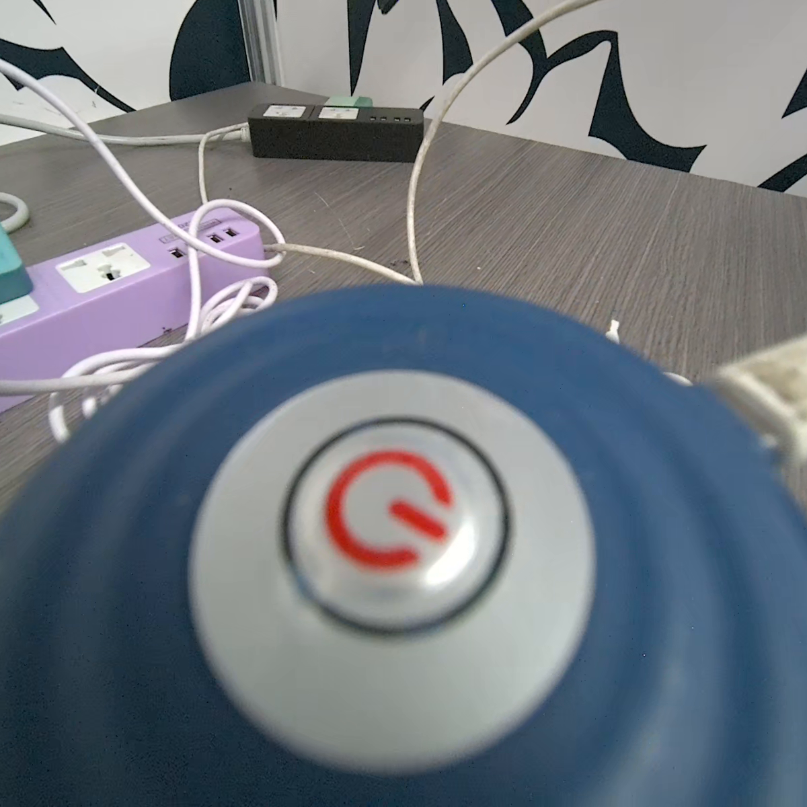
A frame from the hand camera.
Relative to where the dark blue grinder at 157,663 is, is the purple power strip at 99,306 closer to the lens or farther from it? Farther.
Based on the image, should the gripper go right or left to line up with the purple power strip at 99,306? Left.
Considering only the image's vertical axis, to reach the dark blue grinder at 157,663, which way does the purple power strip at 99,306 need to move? Down.
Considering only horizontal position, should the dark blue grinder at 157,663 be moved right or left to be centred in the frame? Right.
